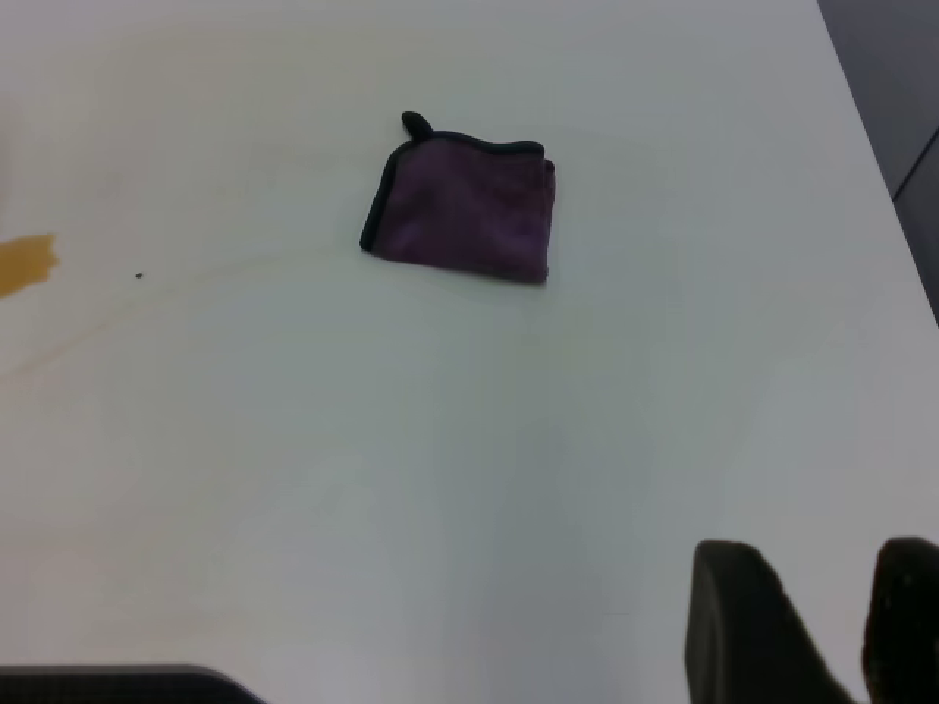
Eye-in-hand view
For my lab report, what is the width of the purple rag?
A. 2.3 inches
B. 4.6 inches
B
